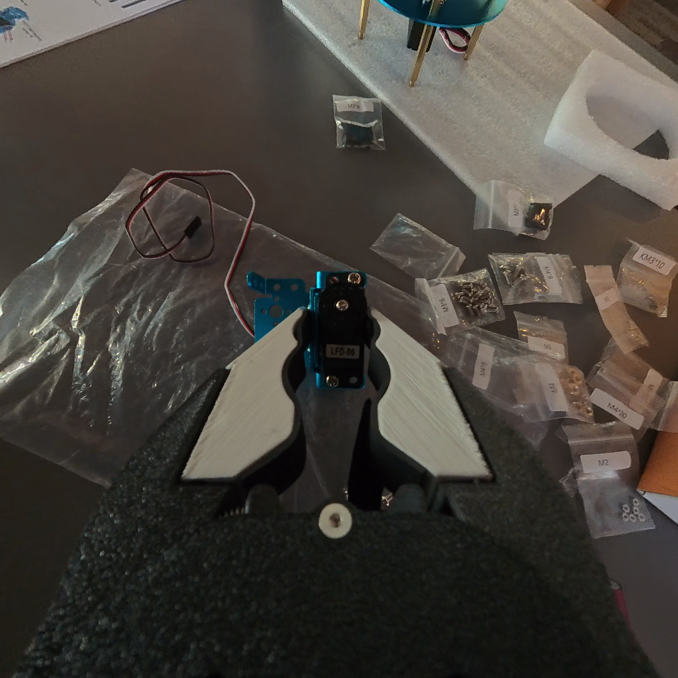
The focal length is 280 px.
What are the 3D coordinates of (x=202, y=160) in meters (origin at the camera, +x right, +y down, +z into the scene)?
(-0.101, -0.132, 0.210)

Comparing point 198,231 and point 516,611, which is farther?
point 198,231

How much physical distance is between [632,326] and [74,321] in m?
0.36

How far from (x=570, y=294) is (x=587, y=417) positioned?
0.09 m

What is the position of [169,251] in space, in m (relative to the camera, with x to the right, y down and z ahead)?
(-0.106, -0.054, 0.178)

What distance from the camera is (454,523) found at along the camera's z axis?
51 millimetres

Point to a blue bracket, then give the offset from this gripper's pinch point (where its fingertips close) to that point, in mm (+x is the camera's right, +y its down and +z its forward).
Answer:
(313, 347), offset (-11, 19, -14)

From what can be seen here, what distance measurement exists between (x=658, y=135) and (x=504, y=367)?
0.966 ft

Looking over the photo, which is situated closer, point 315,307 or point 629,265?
point 315,307

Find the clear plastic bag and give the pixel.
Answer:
[91, 311]

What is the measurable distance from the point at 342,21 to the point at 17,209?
31.0 cm

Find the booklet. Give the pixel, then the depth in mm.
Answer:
[55, 25], 233 mm

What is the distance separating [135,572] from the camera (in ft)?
0.16

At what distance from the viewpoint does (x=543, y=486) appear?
2.39 inches

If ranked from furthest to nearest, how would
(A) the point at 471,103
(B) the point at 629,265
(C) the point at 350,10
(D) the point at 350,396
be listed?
(C) the point at 350,10
(A) the point at 471,103
(B) the point at 629,265
(D) the point at 350,396

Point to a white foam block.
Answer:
(616, 128)

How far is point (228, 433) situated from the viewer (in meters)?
0.07

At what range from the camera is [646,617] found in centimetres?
15.0

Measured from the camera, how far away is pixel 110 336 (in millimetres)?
167

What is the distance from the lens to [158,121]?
216 mm

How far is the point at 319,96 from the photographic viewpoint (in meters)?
0.24
